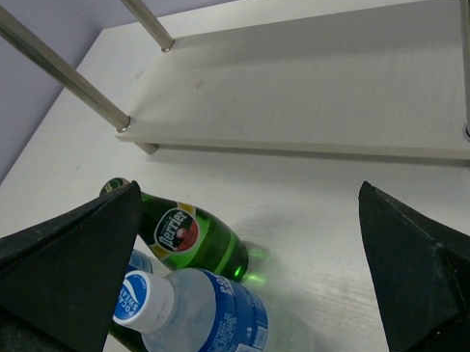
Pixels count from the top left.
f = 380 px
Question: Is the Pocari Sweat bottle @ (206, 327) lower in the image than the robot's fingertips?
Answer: yes

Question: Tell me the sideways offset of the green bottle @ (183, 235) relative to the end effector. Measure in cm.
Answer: 6.5 left

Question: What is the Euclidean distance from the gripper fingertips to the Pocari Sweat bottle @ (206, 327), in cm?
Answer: 12.0

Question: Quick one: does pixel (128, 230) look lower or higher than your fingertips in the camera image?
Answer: lower

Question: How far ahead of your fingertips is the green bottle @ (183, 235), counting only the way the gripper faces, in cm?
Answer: 7.3

